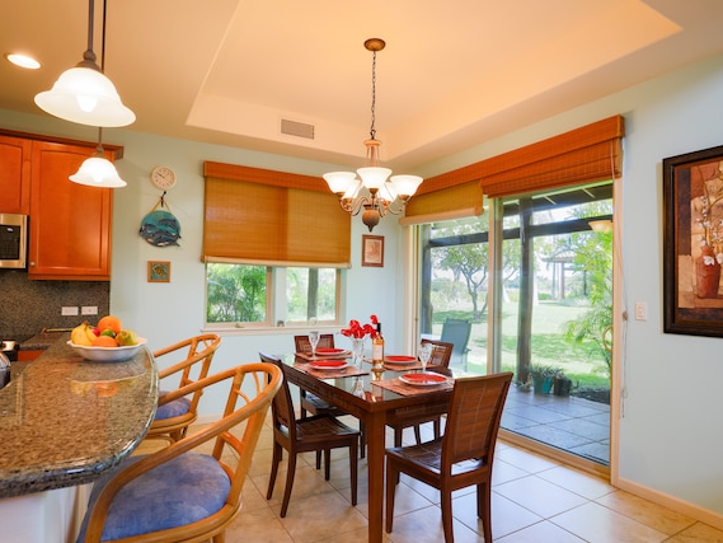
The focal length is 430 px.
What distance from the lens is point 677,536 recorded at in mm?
2300

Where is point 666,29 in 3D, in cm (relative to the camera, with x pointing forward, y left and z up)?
(231, -159, 126)

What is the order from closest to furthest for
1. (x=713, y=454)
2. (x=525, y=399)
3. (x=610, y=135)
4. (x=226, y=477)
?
(x=226, y=477)
(x=713, y=454)
(x=610, y=135)
(x=525, y=399)

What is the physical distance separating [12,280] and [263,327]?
205cm

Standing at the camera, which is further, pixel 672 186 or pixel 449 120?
pixel 449 120

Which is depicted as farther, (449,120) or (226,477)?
(449,120)

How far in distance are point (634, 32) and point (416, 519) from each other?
2.96 metres

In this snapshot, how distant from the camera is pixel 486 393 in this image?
2.02 meters

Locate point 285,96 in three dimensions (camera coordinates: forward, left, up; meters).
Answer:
(3.69, 0.65, 1.50)

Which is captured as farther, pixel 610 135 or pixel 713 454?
pixel 610 135

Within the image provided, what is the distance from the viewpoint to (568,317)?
3318mm

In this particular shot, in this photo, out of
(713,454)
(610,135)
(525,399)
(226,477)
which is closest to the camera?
(226,477)

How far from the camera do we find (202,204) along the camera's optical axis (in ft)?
13.0

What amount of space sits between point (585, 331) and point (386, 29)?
8.18 ft

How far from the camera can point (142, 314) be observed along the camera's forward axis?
3707mm

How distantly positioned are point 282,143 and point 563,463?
3.50 meters

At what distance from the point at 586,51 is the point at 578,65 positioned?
0.27 feet

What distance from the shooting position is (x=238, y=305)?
4.25 meters

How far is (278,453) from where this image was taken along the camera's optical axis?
2.57 metres

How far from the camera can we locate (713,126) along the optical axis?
2.49 m

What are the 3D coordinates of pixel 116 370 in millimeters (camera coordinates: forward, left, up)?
(1563, 897, -363)

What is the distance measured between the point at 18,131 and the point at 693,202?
14.6 ft

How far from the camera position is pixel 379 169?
2697 mm
